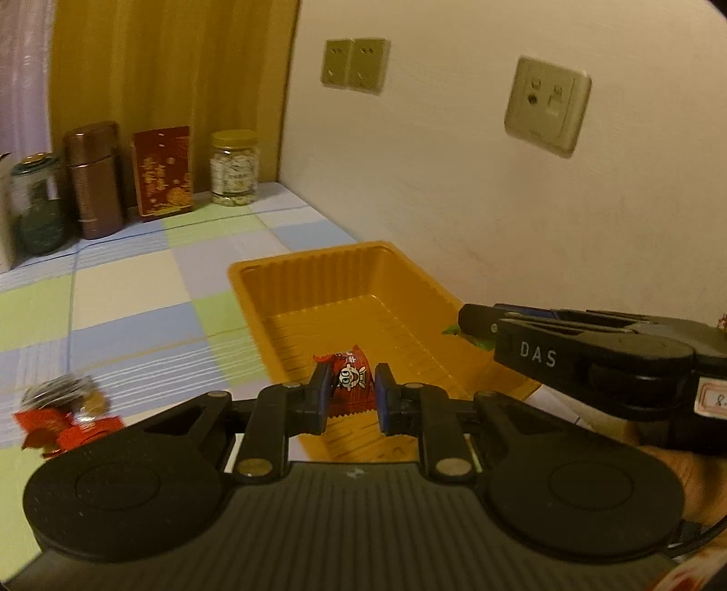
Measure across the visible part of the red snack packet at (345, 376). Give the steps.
True span ≈ 2.9 cm
Edges: (339, 352), (355, 412)
Span in pixels = √((355 - 339)² + (412 - 352)²) = 62 px
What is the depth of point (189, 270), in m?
0.44
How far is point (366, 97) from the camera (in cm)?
47.4
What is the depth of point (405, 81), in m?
0.40
